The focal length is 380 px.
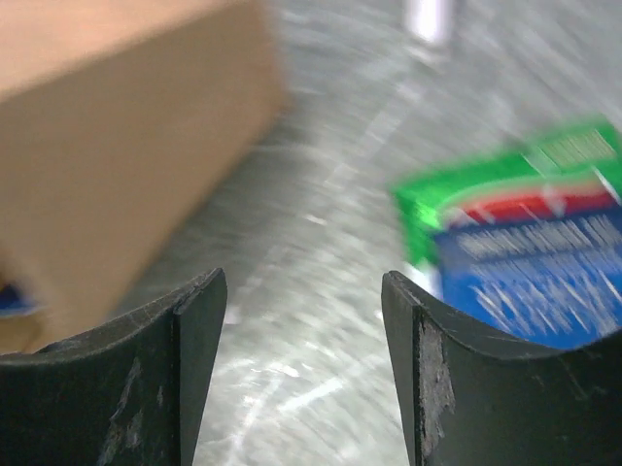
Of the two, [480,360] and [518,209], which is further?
[518,209]

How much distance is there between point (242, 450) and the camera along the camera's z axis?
1.080 ft

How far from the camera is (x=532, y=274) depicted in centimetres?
26.1

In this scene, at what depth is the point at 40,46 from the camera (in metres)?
0.19

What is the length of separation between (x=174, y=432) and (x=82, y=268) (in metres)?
0.17

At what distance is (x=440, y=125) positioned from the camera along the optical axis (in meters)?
0.37

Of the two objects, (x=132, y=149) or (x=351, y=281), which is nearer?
(x=132, y=149)

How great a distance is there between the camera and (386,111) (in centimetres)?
39.0

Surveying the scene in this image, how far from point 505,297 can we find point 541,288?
2.4cm

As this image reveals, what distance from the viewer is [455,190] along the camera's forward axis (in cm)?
31.7

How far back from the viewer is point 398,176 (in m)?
0.37

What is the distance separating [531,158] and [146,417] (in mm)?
324

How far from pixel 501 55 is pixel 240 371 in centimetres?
39.5

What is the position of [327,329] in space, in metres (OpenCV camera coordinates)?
(0.008, 0.089, 0.341)

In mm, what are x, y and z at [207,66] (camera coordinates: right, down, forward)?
(-82, -122, 283)

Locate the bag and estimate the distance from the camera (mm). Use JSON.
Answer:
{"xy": [530, 257], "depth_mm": 263}

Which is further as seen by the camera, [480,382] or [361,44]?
[361,44]

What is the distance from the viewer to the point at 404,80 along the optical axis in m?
0.40
